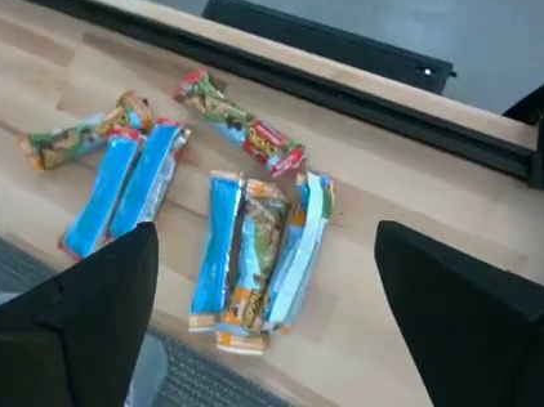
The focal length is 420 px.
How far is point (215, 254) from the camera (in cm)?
34.0
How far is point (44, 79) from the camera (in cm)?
44.2
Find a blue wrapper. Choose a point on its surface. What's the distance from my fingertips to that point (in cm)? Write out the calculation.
Where the fingertips would meet: pixel (278, 244), depth ≈ 10.9 cm
Blue wrapper: pixel (80, 244), depth ≈ 37.8 cm
Ahead = object depth - fingertip depth = 37.8 - 10.9 = 26.9 cm
Right of the fingertips ≈ -15.2 cm
Down from the fingertips ≈ 4.6 cm
Distance = √(ahead² + right² + down²) = √(26.9² + (-15.2)² + 4.6²) = 31.2 cm
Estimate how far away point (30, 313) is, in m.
0.061
